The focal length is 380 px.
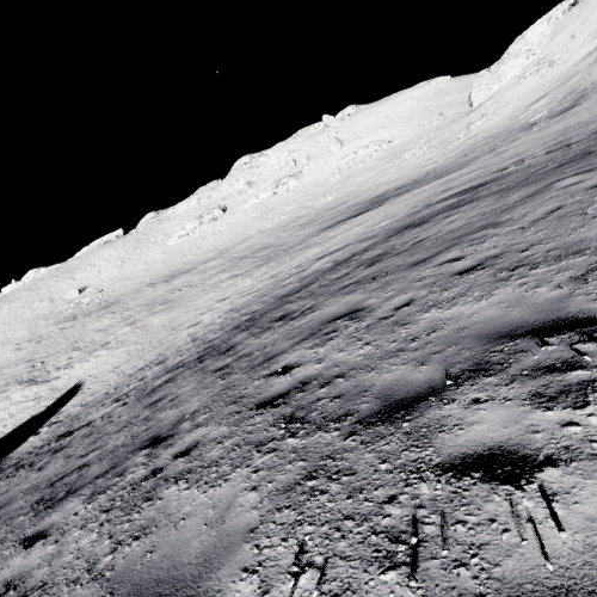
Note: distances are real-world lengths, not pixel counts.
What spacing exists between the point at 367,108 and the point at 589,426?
84520mm

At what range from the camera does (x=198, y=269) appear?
51221mm

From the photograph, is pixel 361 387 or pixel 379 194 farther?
pixel 379 194

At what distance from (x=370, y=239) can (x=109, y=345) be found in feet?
93.9

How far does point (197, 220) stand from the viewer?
70.3 metres

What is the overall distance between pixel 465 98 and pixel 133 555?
7186 centimetres

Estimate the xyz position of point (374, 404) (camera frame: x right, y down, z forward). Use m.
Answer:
(0.78, 1.10, 4.00)

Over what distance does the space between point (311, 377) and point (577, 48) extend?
57.3 m

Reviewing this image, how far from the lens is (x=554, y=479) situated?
2.35 m

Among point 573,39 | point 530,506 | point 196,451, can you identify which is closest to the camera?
point 530,506

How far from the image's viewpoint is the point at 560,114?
109ft

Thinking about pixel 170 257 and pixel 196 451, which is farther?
pixel 170 257

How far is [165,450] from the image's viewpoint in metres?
5.62

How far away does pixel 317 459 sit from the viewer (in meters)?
3.49

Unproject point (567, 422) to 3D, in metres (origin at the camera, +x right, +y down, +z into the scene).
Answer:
(1.85, 0.86, 2.72)

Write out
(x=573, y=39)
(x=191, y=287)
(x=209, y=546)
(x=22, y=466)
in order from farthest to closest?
(x=573, y=39) → (x=191, y=287) → (x=22, y=466) → (x=209, y=546)

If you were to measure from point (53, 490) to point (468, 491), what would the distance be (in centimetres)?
798

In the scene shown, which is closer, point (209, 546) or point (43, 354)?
point (209, 546)

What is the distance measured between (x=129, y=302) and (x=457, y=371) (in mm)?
50624

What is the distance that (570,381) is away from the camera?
3080 millimetres

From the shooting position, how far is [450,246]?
8.96 metres

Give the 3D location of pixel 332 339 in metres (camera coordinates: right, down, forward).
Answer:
(0.58, 0.72, 6.68)

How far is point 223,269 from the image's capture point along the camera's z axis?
4215cm
